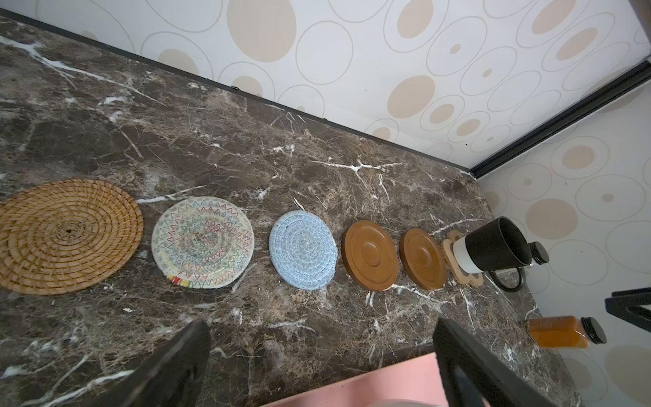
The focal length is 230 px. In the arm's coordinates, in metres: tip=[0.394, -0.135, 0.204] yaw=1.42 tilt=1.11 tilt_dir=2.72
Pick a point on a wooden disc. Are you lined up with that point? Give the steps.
Wooden disc: at (369, 255)
Where the gripper would land if lowered vertically: (232, 353)
Error right in the image ≈ 0.187 m
Error up in the image ≈ 0.128 m
Image right, in the arm's axes = (cos(yaw), sin(yaw)) = (cos(1.42), sin(1.42)) = (0.150, 0.989)
Image up, in the arm's axes = (-sin(yaw), cos(yaw)) = (-0.989, 0.150)
Move = error right * image right + error up * image up = 0.187 * (0.150, 0.989) + 0.128 * (-0.989, 0.150) = (-0.099, 0.204) m
Goal = tip + move = (0.394, -0.135) + (-0.099, 0.204) = (0.295, 0.069) m
Length of the move = sqrt((-0.099)^2 + 0.204^2) = 0.227 m
Lined up (within 0.02 m)? 0.227 >= 0.02, so no
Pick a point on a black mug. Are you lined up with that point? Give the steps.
Black mug: at (493, 249)
Where the gripper would land if lowered vertically: (232, 353)
Error right in the image ≈ 0.408 m
Error up in the image ≈ 0.148 m
Image right, in the arm's axes = (cos(yaw), sin(yaw)) = (cos(1.42), sin(1.42)) = (0.150, 0.989)
Image up, in the arm's axes = (-sin(yaw), cos(yaw)) = (-0.989, 0.150)
Move = error right * image right + error up * image up = 0.408 * (0.150, 0.989) + 0.148 * (-0.989, 0.150) = (-0.085, 0.426) m
Goal = tip + move = (0.394, -0.135) + (-0.085, 0.426) = (0.309, 0.291) m
Length of the move = sqrt((-0.085)^2 + 0.426^2) = 0.434 m
Lined up (within 0.02 m)? 0.434 >= 0.02, so no
